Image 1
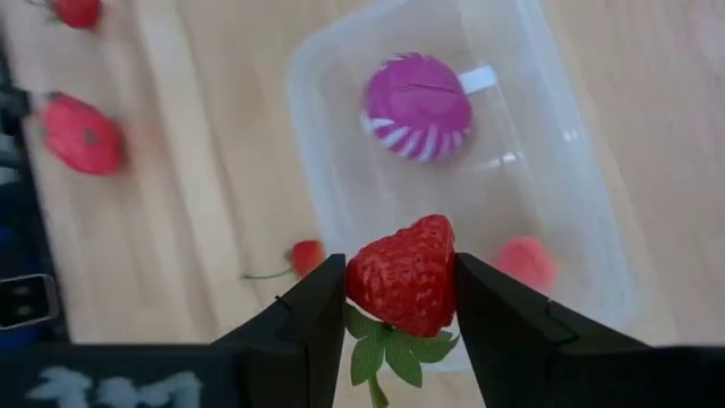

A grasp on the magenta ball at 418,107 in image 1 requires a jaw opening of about 53 millimetres.
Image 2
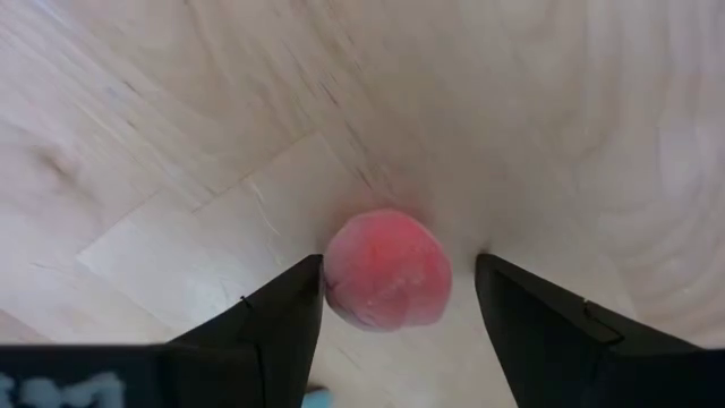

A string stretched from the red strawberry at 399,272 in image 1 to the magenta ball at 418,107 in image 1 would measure 100 millimetres.
